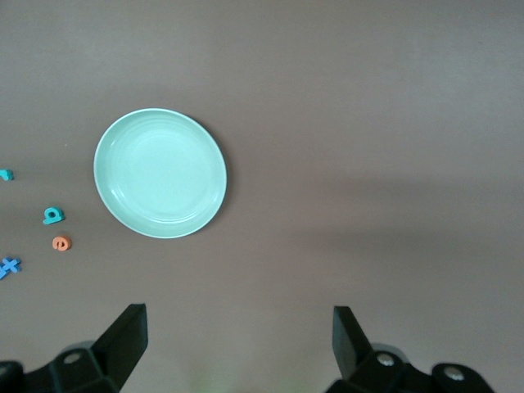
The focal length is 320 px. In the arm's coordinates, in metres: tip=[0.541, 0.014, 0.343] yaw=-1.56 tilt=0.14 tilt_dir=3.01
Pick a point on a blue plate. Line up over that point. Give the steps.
Blue plate: pixel (160, 178)
Spot straight below the gripper: (258, 180)
Gap right in the picture: about -0.153 m
Gap up in the picture: about 0.008 m
Picture right, in the arm's axes = (cos(yaw), sin(yaw)) = (cos(-1.56), sin(-1.56)) = (0.011, -1.000)
Picture up, in the arm's axes = (-sin(yaw), cos(yaw)) = (1.000, 0.011)
Move = gap right * picture right + gap up * picture up = -0.153 * (0.011, -1.000) + 0.008 * (1.000, 0.011) = (0.006, 0.153) m
New position = tip + move = (0.541, 0.014) + (0.006, 0.153) = (0.547, 0.167) m
Length of the move = sqrt(0.006^2 + 0.153^2) = 0.153 m
Lined up already (within 0.02 m)? 0.153 >= 0.02, so no
